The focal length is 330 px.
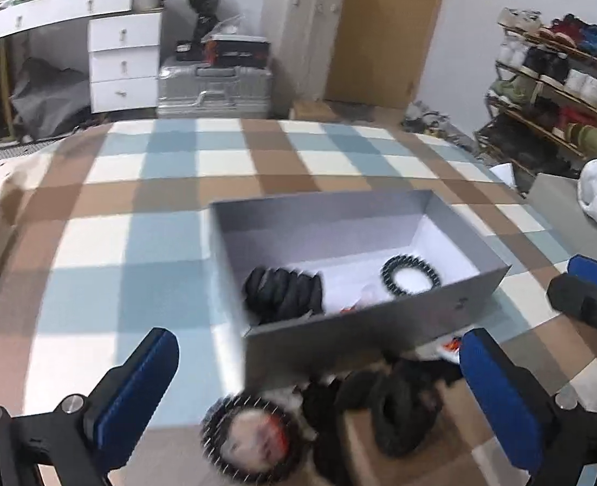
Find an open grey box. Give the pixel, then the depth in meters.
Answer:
(372, 340), 0.176 meters

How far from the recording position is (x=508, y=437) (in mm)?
64

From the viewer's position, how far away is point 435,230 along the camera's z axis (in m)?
0.266

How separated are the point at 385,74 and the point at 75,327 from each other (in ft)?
7.830

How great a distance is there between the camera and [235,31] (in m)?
1.386

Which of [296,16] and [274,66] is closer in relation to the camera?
[296,16]

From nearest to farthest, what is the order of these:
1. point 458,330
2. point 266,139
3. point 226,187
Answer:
1. point 458,330
2. point 226,187
3. point 266,139

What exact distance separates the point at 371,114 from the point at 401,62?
497mm

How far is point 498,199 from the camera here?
16.86 inches

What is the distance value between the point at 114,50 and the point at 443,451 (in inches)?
65.91

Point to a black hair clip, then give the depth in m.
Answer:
(283, 294), 0.178 m

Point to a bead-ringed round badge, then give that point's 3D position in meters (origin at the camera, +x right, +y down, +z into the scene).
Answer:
(256, 435), at (-0.023, 0.101, 0.154)

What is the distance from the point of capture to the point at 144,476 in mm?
123

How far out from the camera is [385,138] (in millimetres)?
523

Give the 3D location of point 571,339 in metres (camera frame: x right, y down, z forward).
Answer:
(0.259, 0.095, 0.230)

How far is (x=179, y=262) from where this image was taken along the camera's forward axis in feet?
0.795

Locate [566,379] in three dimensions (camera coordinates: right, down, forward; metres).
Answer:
(0.222, 0.117, 0.195)

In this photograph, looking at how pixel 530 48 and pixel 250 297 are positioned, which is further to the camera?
pixel 530 48

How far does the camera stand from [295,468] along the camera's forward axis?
0.459ft

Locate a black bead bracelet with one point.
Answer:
(410,275)

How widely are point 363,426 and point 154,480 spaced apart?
117 millimetres
